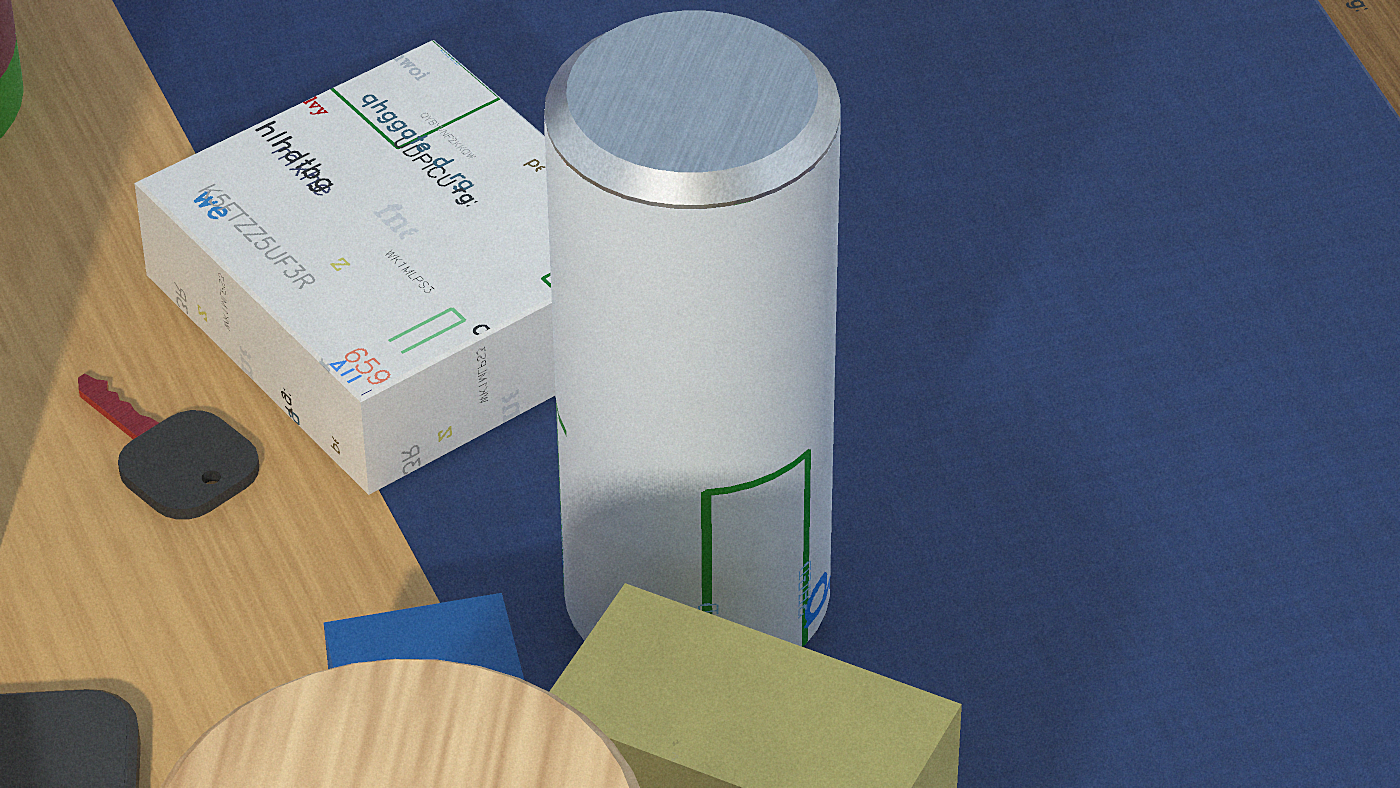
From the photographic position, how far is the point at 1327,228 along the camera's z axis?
92.0cm

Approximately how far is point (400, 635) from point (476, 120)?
15.7 centimetres

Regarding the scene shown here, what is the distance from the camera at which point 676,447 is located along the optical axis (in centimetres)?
77.2

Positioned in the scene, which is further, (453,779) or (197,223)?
(197,223)

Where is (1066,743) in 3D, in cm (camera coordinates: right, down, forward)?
(7.1, 6.8, 81.3)

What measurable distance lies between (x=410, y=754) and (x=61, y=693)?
0.660 ft

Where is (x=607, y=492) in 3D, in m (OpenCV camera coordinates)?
(-0.017, 0.019, 0.788)

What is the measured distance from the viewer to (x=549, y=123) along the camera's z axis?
746 mm

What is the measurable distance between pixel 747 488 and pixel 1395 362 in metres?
0.177

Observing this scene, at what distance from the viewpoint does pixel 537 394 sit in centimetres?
87.7

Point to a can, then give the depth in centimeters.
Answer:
[695, 318], 74.9 centimeters

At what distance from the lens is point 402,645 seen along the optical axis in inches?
30.92

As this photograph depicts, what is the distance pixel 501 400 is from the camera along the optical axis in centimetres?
87.1

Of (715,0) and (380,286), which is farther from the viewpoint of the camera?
(715,0)

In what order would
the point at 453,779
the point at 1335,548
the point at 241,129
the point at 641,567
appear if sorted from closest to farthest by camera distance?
the point at 453,779 → the point at 641,567 → the point at 1335,548 → the point at 241,129

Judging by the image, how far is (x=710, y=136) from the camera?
0.738m

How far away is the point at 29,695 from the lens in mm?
812
